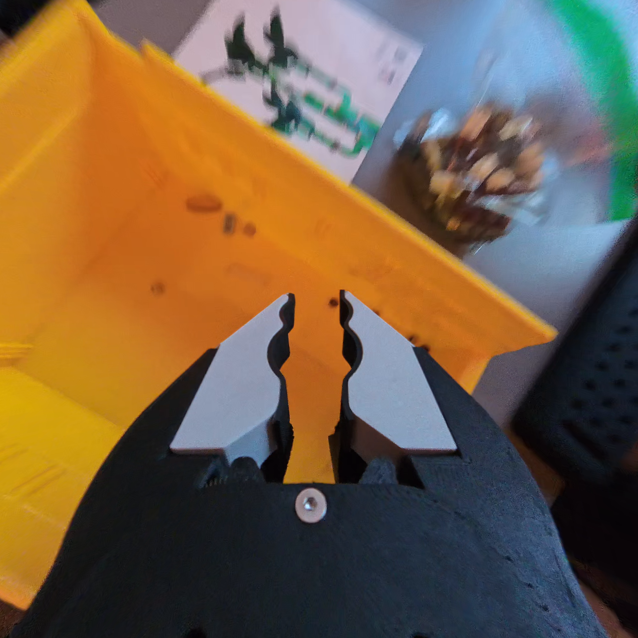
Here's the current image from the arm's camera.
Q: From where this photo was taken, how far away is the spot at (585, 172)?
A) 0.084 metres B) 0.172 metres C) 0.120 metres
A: B) 0.172 metres
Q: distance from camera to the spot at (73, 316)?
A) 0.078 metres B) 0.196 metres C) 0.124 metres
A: B) 0.196 metres
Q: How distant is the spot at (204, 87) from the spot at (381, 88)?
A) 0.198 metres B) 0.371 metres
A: A) 0.198 metres
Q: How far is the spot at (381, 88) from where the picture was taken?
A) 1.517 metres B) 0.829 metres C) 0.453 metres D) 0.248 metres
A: D) 0.248 metres
